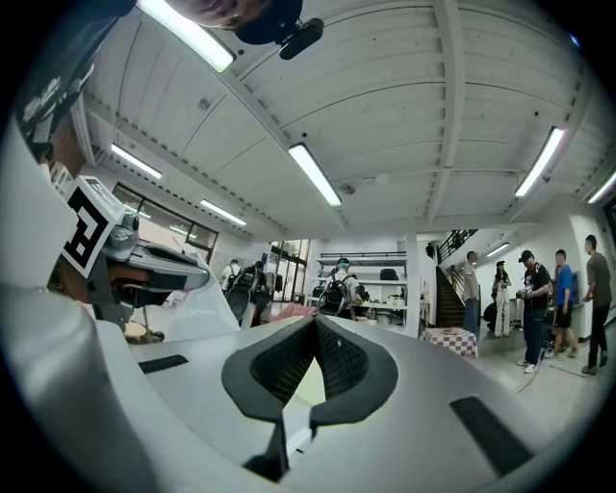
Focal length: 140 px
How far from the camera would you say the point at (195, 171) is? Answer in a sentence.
The point at (195, 171) sits about 2.17 m away.
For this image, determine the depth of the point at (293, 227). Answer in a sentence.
The camera is 4.28 m from the point at (293, 227).
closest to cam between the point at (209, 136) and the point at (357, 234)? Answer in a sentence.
Pretty sure it's the point at (209, 136).
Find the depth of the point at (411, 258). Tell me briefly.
Around 2.50 m.
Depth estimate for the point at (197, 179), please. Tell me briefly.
Maybe 2.24 m.
